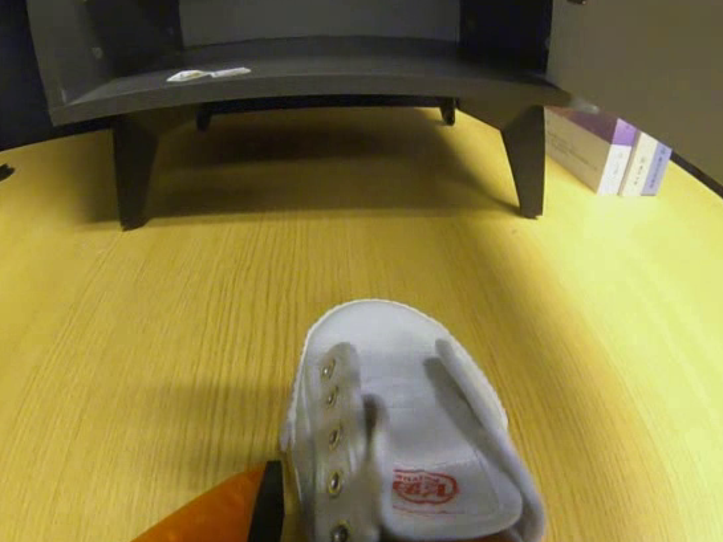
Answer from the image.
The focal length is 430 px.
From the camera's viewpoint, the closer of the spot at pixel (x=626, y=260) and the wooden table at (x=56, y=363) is the wooden table at (x=56, y=363).
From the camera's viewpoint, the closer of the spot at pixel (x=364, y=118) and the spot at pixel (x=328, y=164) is the spot at pixel (x=328, y=164).
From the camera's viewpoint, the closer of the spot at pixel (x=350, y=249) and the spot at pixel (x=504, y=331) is the spot at pixel (x=504, y=331).
